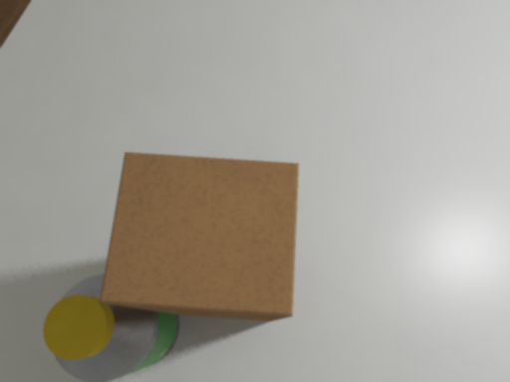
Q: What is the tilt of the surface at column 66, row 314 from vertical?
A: 90°
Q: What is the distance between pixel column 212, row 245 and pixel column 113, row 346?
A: 0.111 meters
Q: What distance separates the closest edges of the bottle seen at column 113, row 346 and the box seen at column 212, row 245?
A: 0.005 meters
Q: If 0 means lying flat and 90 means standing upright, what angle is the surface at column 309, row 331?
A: 0°
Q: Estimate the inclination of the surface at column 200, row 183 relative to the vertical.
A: 90°
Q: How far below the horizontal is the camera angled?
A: 73°
